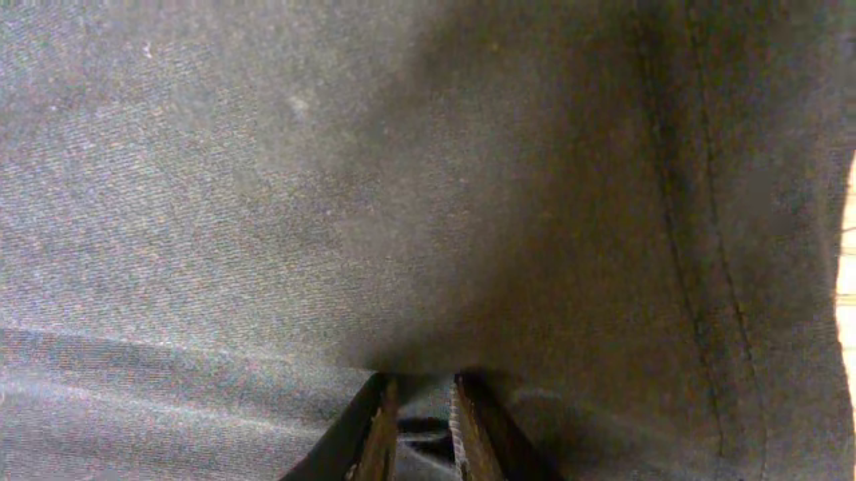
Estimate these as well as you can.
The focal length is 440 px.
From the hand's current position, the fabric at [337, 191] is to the left.
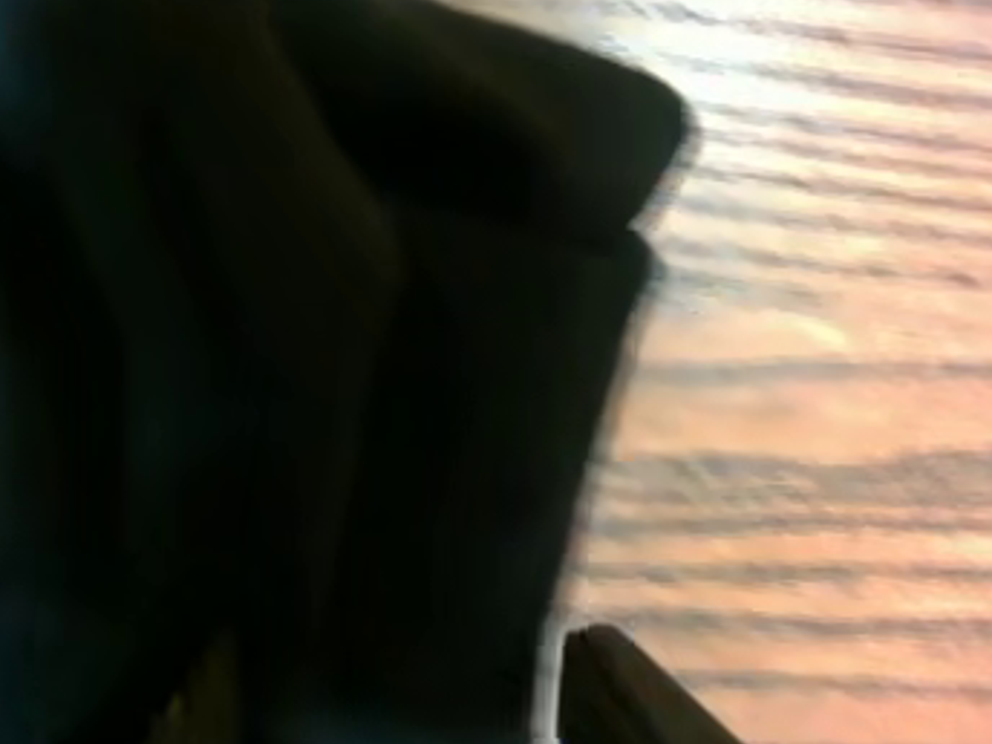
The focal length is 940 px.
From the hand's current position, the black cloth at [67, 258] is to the left.
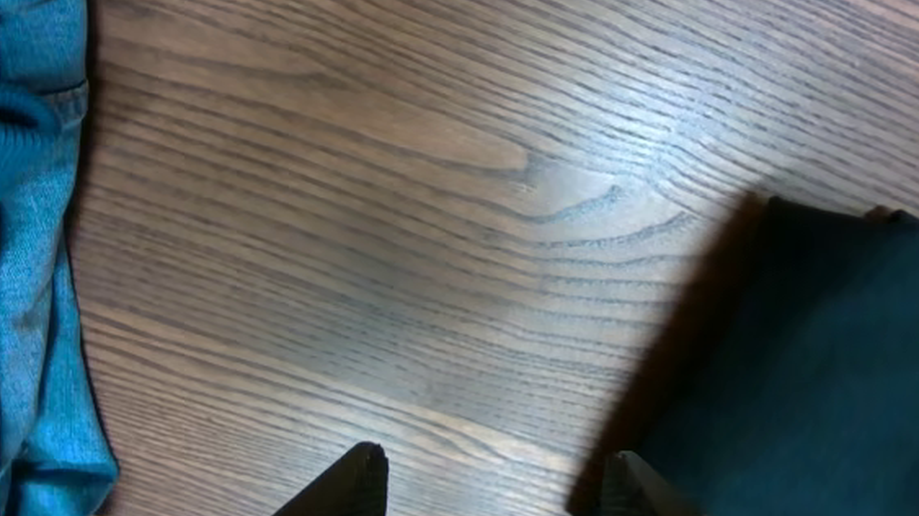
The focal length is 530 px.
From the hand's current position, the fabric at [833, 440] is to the right.
